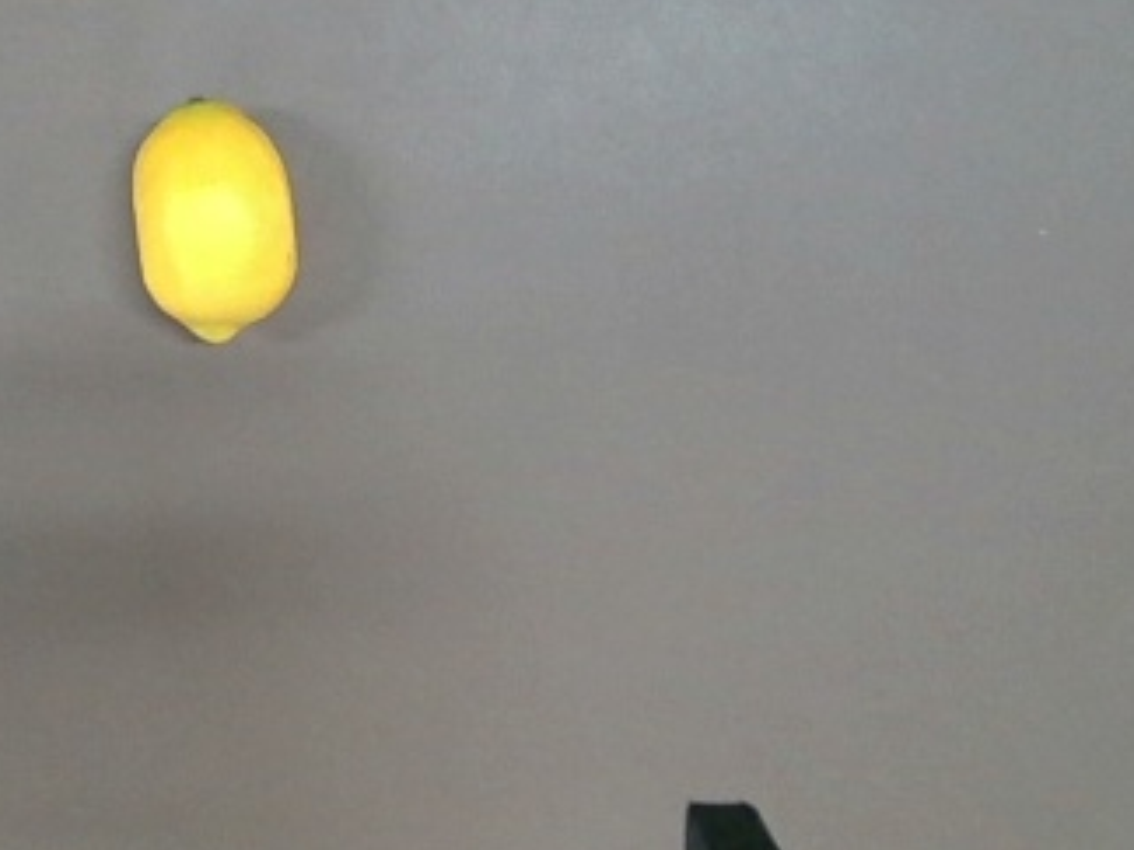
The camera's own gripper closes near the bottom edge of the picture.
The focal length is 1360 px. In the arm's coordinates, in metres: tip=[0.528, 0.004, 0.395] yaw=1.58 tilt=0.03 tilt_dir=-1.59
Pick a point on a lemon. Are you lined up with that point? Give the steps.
Lemon: pixel (215, 225)
Where the gripper would land: (368, 371)
Offset right in the picture ≈ -0.053 m
Offset up in the picture ≈ 0.062 m
Picture right, in the arm's axes = (cos(yaw), sin(yaw)) = (cos(1.58), sin(1.58)) = (-0.009, 1.000)
Picture up, in the arm's axes = (-sin(yaw), cos(yaw)) = (-1.000, -0.009)
Move = offset right · picture right + offset up · picture up = -0.053 · (-0.009, 1.000) + 0.062 · (-1.000, -0.009) = (-0.062, -0.054) m
Goal = tip + move = (0.528, 0.004) + (-0.062, -0.054) = (0.466, -0.050) m
Distance to move = √((-0.062)² + (-0.054)²) = 0.082 m
Lined up (within 0.02 m)? 0.082 ≥ 0.02, so no
